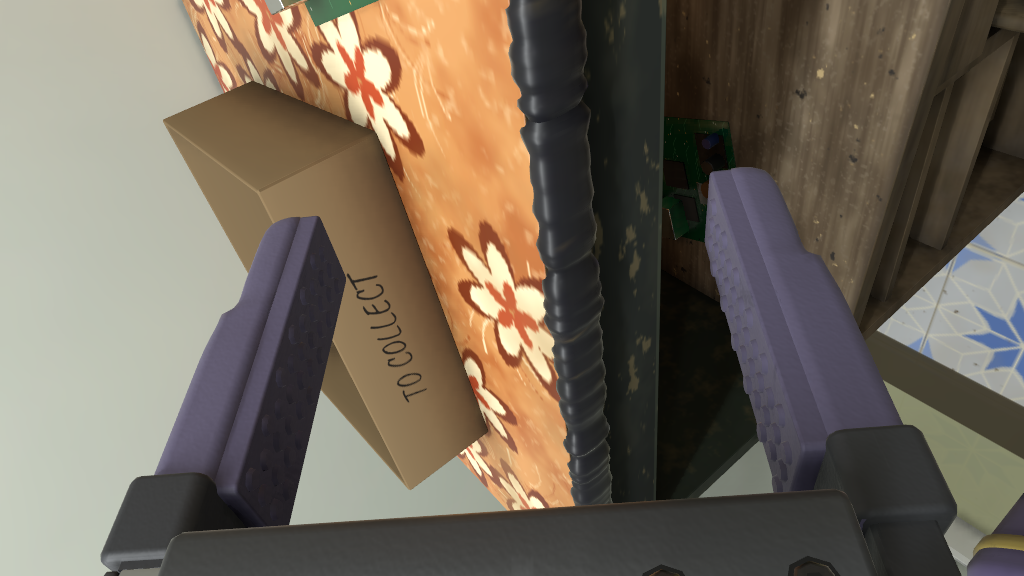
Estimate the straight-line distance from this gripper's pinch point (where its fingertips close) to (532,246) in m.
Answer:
0.171

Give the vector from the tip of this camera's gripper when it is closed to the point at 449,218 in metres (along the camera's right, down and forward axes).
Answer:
(-0.032, -0.024, 0.228)

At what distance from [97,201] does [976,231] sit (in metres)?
0.863

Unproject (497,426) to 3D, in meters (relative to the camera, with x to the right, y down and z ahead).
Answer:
(-0.010, 0.096, 0.487)

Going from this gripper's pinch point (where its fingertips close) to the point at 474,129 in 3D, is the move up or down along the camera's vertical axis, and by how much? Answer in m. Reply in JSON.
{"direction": "up", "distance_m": 0.054}

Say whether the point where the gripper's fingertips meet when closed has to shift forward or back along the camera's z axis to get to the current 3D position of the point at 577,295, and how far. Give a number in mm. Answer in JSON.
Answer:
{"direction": "forward", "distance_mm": 181}

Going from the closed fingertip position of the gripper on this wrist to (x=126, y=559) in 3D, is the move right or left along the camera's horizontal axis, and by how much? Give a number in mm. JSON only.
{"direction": "left", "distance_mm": 45}

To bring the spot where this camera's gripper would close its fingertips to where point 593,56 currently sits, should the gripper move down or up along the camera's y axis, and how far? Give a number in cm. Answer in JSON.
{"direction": "up", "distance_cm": 7.4}

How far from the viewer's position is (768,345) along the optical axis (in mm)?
93

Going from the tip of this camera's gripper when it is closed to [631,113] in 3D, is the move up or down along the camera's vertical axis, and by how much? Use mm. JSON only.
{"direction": "up", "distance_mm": 61}

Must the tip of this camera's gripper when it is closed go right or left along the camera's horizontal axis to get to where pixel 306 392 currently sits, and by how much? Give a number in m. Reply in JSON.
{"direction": "left", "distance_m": 0.034}

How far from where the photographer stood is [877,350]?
5.426 ft

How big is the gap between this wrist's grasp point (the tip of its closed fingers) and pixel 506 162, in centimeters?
15.5

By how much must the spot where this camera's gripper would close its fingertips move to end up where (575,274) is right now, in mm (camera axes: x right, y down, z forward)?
(27, 5, 175)

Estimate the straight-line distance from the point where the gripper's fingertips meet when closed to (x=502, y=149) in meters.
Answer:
0.153

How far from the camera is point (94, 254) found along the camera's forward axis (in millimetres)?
616

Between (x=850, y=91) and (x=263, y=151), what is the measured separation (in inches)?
15.24

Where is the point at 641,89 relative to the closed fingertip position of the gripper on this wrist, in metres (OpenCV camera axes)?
(0.052, -0.070, 0.156)

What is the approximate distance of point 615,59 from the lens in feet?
0.878

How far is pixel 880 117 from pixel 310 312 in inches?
18.59
